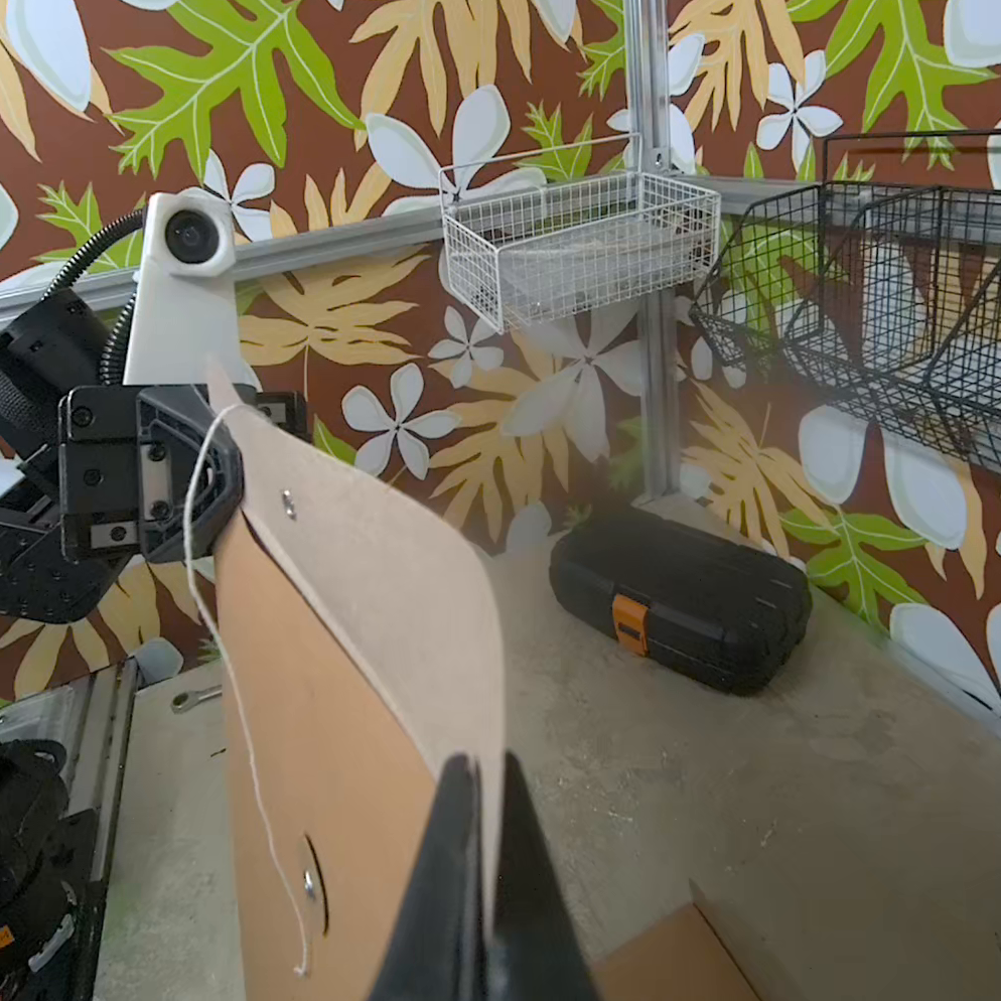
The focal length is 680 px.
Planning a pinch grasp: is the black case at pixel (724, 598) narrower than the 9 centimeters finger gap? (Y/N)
N.
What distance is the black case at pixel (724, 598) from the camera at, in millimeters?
651 millimeters.
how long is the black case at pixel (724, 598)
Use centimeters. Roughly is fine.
25 centimeters.
